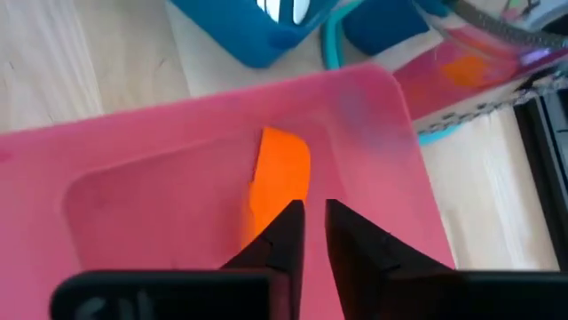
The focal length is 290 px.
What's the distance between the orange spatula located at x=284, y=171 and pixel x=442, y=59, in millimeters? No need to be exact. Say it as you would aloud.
one hundred nine millimetres
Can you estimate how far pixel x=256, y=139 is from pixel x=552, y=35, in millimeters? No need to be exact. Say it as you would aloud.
one hundred fifty millimetres
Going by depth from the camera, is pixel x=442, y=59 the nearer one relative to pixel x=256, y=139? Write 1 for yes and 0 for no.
1
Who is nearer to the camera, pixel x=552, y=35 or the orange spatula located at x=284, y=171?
pixel x=552, y=35
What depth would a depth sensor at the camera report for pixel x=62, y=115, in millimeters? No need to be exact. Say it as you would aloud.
one hundred fifty-five millimetres
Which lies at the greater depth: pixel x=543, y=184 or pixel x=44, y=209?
pixel x=543, y=184
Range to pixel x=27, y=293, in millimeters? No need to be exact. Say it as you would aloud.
one hundred forty-one millimetres
